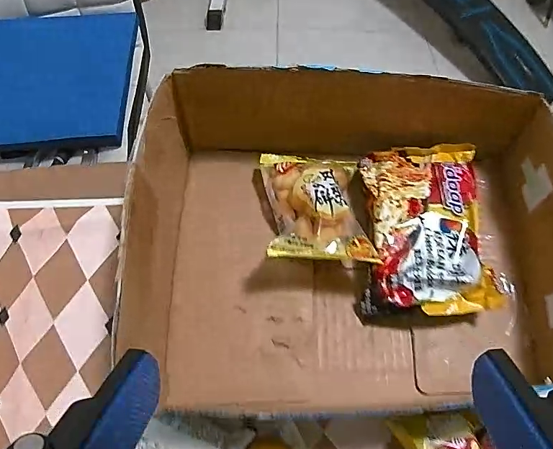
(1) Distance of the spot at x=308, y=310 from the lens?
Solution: 13.9 inches, roughly.
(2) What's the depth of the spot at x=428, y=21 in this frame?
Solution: The camera is 63.6 inches from the spot at x=428, y=21.
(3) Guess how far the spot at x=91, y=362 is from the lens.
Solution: It's about 13.3 inches away.
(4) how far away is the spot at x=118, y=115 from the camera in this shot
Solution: 29.8 inches, roughly.
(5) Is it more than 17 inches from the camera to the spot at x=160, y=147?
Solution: no
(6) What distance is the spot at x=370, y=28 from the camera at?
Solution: Its depth is about 62.0 inches.
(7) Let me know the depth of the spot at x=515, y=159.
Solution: 15.0 inches from the camera.
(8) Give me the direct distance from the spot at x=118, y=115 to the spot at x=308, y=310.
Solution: 22.8 inches or so.
